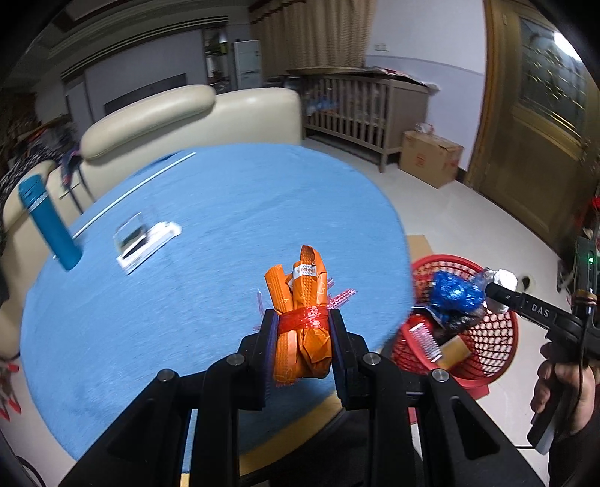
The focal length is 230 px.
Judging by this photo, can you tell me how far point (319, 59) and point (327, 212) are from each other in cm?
330.3

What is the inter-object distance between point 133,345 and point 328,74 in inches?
94.60

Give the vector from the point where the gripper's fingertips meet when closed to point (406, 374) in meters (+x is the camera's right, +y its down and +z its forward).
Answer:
(0.040, 0.009, -0.060)

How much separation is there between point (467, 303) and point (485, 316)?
0.242 ft

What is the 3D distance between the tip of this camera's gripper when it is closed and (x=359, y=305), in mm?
134

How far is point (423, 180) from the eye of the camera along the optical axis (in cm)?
175.1

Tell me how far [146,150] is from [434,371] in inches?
35.04

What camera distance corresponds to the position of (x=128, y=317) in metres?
0.236

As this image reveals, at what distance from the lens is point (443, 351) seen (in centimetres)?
31.2

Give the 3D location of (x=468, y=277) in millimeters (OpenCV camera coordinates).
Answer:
(320, 39, 350)

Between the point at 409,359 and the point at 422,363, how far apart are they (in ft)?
0.092

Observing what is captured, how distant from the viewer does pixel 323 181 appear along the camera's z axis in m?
0.452

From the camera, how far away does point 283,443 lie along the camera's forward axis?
14.8cm

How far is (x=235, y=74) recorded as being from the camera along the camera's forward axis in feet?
10.728

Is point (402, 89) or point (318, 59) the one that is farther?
point (318, 59)

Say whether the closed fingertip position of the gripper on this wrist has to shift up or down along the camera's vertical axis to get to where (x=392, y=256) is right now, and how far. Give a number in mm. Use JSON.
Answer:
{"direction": "up", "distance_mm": 35}

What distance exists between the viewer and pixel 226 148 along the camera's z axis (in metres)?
0.669

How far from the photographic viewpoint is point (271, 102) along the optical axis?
74.3cm

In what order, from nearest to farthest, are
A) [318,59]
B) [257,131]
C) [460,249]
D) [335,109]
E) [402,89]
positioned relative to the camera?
[257,131] → [460,249] → [402,89] → [335,109] → [318,59]

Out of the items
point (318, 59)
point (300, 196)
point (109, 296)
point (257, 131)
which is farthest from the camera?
point (318, 59)

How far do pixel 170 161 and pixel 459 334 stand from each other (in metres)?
0.911

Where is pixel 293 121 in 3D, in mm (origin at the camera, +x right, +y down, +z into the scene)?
(-26, -571, 855)

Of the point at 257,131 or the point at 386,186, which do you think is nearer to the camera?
the point at 257,131

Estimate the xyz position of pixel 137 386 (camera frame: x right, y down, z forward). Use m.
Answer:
(-0.175, 0.140, 0.173)

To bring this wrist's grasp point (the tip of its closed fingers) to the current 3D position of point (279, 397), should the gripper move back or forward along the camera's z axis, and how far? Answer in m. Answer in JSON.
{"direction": "forward", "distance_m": 0.049}

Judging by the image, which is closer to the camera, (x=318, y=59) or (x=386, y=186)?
(x=386, y=186)

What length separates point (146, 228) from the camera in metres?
0.375
